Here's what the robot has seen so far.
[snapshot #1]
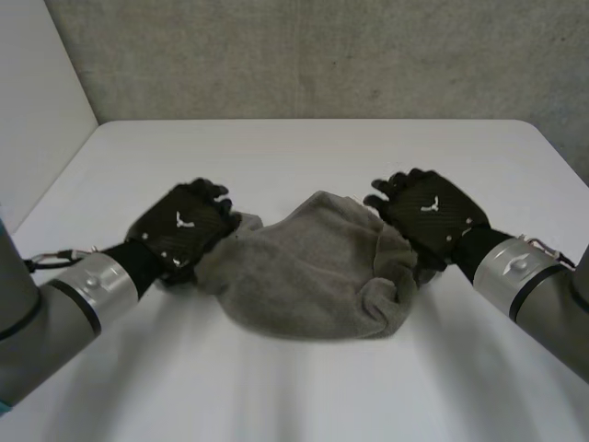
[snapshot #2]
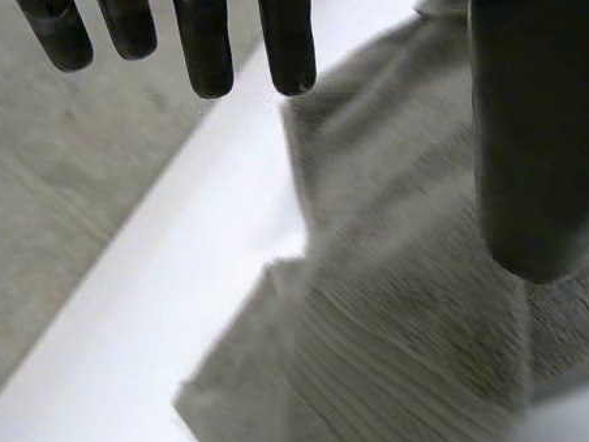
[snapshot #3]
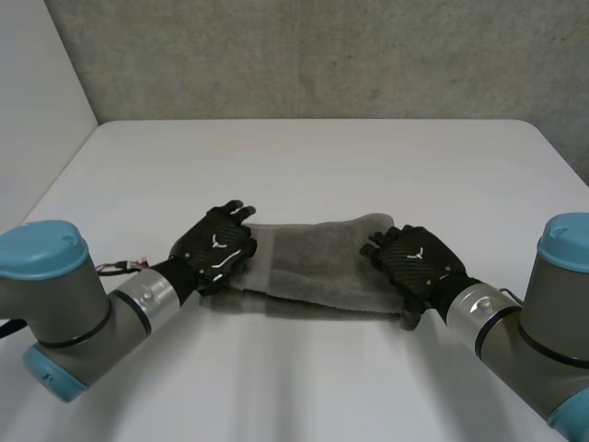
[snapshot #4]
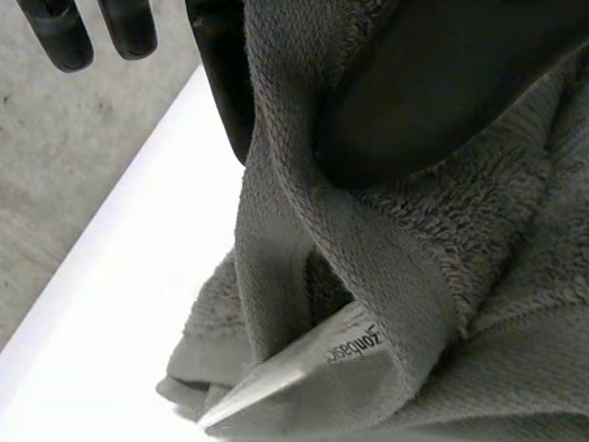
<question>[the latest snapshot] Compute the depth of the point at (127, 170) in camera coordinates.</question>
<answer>69.5 cm</answer>
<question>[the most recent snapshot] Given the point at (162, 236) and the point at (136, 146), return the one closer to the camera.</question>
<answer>the point at (162, 236)</answer>
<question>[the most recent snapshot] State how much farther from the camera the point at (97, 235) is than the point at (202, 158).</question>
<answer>11.2 cm</answer>
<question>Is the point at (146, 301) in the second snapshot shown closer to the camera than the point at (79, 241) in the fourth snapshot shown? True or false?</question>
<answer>true</answer>
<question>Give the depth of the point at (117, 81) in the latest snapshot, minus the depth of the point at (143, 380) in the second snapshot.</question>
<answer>31.8 cm</answer>
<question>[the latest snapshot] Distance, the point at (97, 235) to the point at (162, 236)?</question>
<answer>20.7 cm</answer>
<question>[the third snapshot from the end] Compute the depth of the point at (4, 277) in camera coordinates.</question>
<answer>61.6 cm</answer>
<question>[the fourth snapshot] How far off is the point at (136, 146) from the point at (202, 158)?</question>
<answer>29.0 cm</answer>
